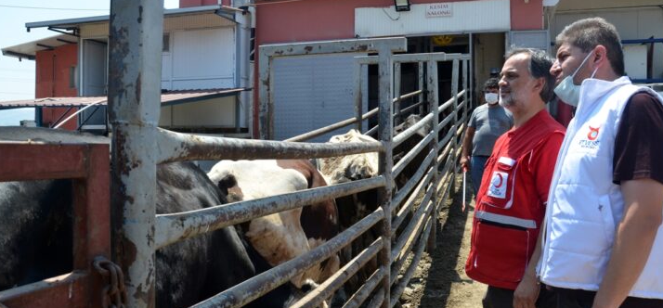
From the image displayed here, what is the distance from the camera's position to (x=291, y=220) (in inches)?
139

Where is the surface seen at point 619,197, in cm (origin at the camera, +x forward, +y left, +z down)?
(192, -93, 14)

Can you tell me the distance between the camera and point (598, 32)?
2177 millimetres

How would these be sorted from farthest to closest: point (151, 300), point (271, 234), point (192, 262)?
point (271, 234) → point (192, 262) → point (151, 300)

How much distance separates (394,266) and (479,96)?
10996mm

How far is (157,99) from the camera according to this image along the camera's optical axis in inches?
55.2

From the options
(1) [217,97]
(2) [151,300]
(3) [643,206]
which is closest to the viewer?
(2) [151,300]

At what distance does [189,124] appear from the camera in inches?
624

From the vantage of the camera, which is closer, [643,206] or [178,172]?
[643,206]

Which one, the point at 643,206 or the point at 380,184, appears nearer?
the point at 643,206

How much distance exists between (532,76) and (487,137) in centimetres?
335

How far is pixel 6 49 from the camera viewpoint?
20.2 metres

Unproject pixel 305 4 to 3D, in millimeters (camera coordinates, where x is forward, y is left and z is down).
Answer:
(13895, 615, -3488)

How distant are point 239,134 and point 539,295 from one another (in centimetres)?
1254

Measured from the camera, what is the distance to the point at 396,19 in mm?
13101

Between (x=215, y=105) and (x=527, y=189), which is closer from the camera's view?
(x=527, y=189)

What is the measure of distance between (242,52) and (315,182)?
11.3 metres

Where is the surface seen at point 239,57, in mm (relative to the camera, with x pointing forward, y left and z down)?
(14870, 2297, -2413)

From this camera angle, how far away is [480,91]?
47.8 ft

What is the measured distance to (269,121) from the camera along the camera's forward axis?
4657 mm

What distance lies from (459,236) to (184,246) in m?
5.31

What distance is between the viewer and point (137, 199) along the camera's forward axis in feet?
4.42

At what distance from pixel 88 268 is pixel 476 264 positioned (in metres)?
2.05
